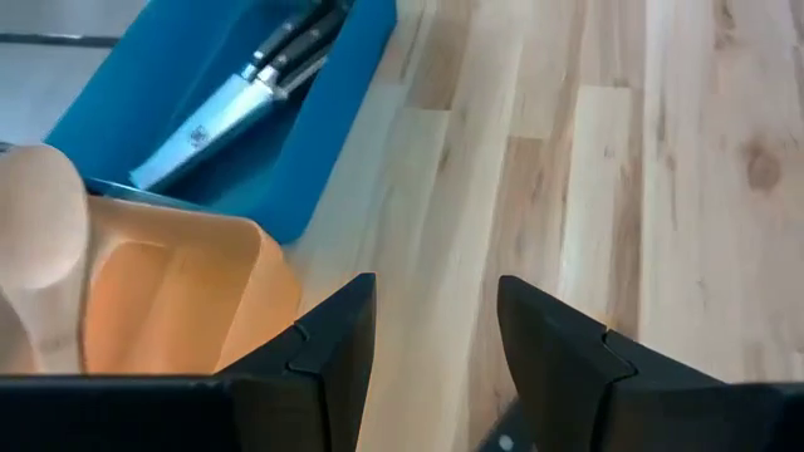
how much do we translate the arm in the plane at right angles to the fingers to target the blue bin at [191, 39] left 0.208 m and up 0.094 m
fingertips to the wooden spatula at [43, 195] under 0.11 m? Answer yes or no. no
Along the approach axis only, how far from the fingertips to the blue bin at [191, 39]? approximately 0.312 m
